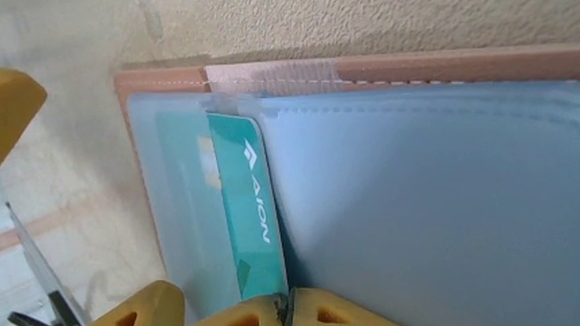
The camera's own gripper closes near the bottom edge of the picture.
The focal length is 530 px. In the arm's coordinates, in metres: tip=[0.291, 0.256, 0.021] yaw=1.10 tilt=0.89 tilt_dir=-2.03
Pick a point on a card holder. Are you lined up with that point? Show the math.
Card holder: at (441, 62)
Where the gripper would land, going straight down: (339, 287)
Offset right in the image ≈ 0.018 m
Offset up in the image ≈ 0.052 m
Image right, in the arm's axes = (cos(yaw), sin(yaw)) = (cos(1.10), sin(1.10)) = (0.454, 0.891)
Image up, in the arm's axes = (-sin(yaw), cos(yaw)) = (-0.891, 0.454)
Move = offset right · image right + offset up · image up = 0.018 · (0.454, 0.891) + 0.052 · (-0.891, 0.454) = (-0.038, 0.040) m
Goal = tip + move = (0.291, 0.256) + (-0.038, 0.040) = (0.253, 0.296) m
Length of the move = √((-0.038)² + 0.040²) = 0.055 m
Lined up (within 0.02 m)? 0.055 ≥ 0.02, so no
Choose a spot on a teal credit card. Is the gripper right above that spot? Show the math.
Teal credit card: at (247, 210)
Where the gripper would land, going straight down: (339, 287)
Offset right in the image ≈ -0.018 m
Offset up in the image ≈ 0.012 m
Image right, in the arm's axes = (cos(yaw), sin(yaw)) = (cos(1.10), sin(1.10)) = (0.454, 0.891)
Image up, in the arm's axes = (-sin(yaw), cos(yaw)) = (-0.891, 0.454)
Move = offset right · image right + offset up · image up = -0.018 · (0.454, 0.891) + 0.012 · (-0.891, 0.454) = (-0.019, -0.011) m
Goal = tip + move = (0.291, 0.256) + (-0.019, -0.011) = (0.272, 0.245) m
Length of the move = √((-0.019)² + (-0.011)²) = 0.022 m
Lined up (within 0.02 m)? 0.022 ≥ 0.02, so no
